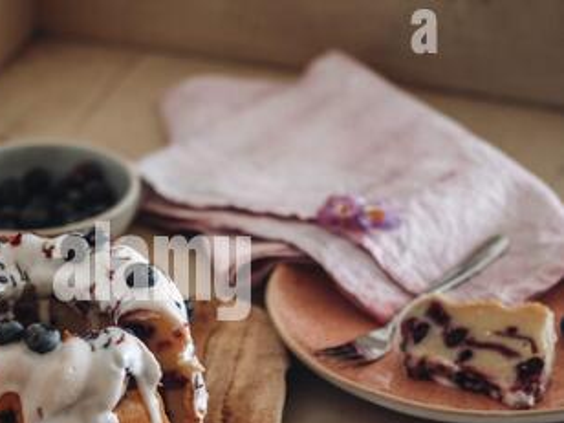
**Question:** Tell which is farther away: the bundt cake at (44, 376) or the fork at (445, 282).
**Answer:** the fork

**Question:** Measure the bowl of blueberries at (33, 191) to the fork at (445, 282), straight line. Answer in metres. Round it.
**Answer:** 0.3 m

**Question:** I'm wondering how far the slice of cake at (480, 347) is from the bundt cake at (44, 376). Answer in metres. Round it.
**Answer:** 0.3 m

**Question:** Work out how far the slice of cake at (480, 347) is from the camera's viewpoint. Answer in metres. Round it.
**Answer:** 1.3 m

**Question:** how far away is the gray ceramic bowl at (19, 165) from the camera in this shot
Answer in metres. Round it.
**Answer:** 1.5 m

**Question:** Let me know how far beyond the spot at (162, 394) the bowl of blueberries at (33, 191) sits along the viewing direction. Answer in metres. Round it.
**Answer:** 0.2 m

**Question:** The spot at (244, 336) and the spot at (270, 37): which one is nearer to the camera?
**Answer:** the spot at (244, 336)

